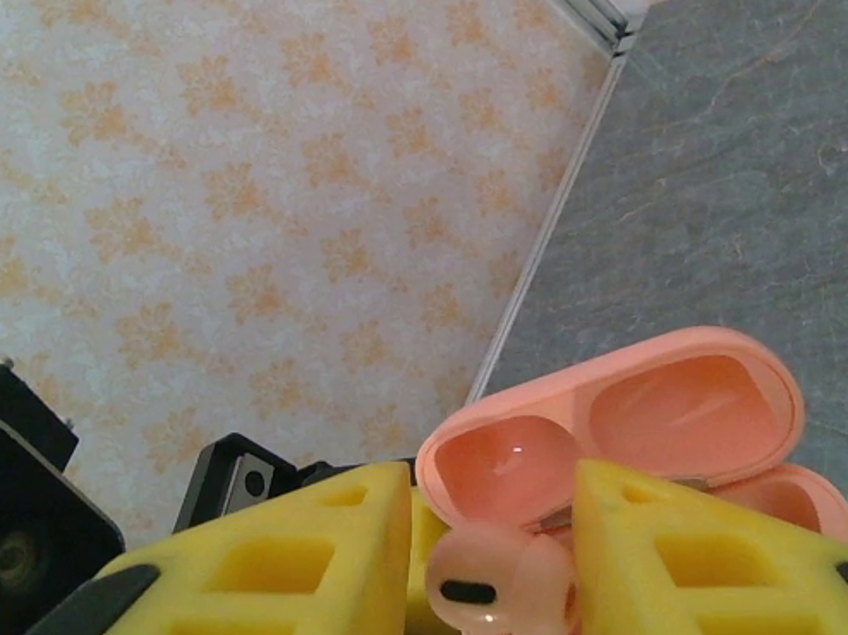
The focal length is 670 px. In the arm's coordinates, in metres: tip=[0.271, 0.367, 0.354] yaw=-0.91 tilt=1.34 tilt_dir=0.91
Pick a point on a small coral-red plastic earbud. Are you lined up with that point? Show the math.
Small coral-red plastic earbud: pixel (500, 580)
Spot straight below the gripper: (552, 515)
Offset right in the image ≈ -0.007 m
Offset up in the image ≈ -0.009 m
Image right, in the arm's axes = (cos(yaw), sin(yaw)) = (cos(-0.91), sin(-0.91)) = (0.614, -0.790)
Image up, in the arm's axes = (-sin(yaw), cos(yaw)) = (0.790, 0.614)
Move = offset right * image right + offset up * image up = -0.007 * (0.614, -0.790) + (-0.009) * (0.790, 0.614) = (-0.011, 0.000) m
Goal = tip + move = (0.271, 0.367) + (-0.011, 0.000) = (0.260, 0.367) m
Distance to move = sqrt((-0.011)^2 + 0.000^2) = 0.011 m
Lined up (within 0.02 m)? 0.011 < 0.02, so yes
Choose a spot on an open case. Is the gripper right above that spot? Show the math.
Open case: pixel (692, 409)
Spot straight below the gripper: (552, 515)
Offset right in the image ≈ 0.023 m
Offset up in the image ≈ 0.010 m
Image right, in the arm's axes = (cos(yaw), sin(yaw)) = (cos(-0.91), sin(-0.91)) = (0.614, -0.790)
Image up, in the arm's axes = (-sin(yaw), cos(yaw)) = (0.790, 0.614)
Move = offset right * image right + offset up * image up = 0.023 * (0.614, -0.790) + 0.010 * (0.790, 0.614) = (0.022, -0.012) m
Goal = tip + move = (0.271, 0.367) + (0.022, -0.012) = (0.293, 0.355) m
Distance to move = sqrt(0.022^2 + (-0.012)^2) = 0.025 m
Lined up (within 0.02 m)? 0.025 >= 0.02, so no
